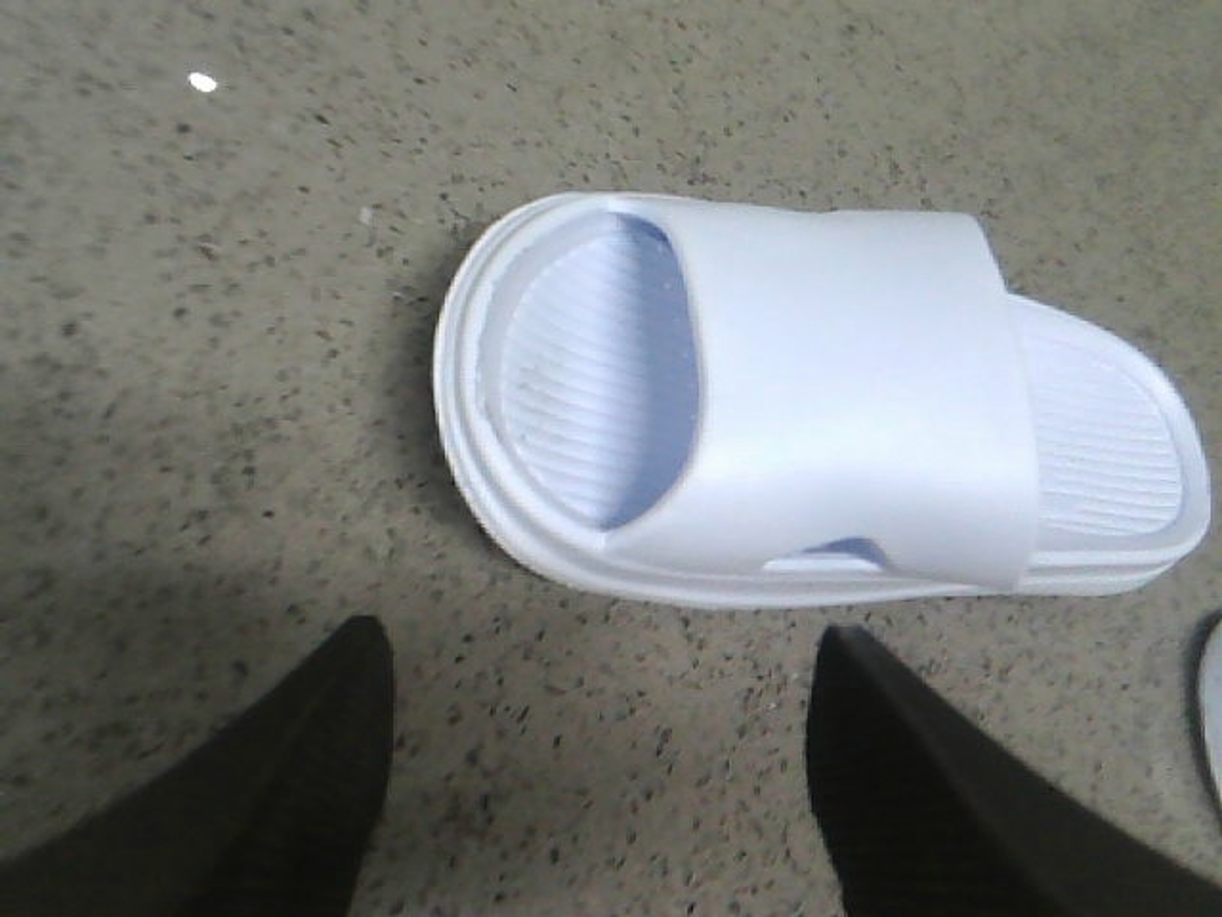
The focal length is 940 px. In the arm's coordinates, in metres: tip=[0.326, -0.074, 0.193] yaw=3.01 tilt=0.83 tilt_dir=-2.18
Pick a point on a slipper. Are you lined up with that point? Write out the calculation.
Slipper: pixel (718, 405)
Spot straight below the gripper: (408, 716)
Gap right in the image ≈ 0.044 m
Gap up in the image ≈ 0.059 m
Image right, in the arm's axes = (cos(yaw), sin(yaw)) = (cos(3.01), sin(3.01)) = (-0.991, 0.131)
Image up, in the arm's axes = (-sin(yaw), cos(yaw)) = (-0.131, -0.991)
Move = gap right × image right + gap up × image up = 0.044 × (-0.991, 0.131) + 0.059 × (-0.131, -0.991) = (-0.051, -0.053) m
Goal = tip + move = (0.326, -0.074) + (-0.051, -0.053) = (0.275, -0.127) m
Distance to move = √((-0.051)² + (-0.053)²) = 0.074 m
Lined up (within 0.02 m)? 0.074 ≥ 0.02, so no
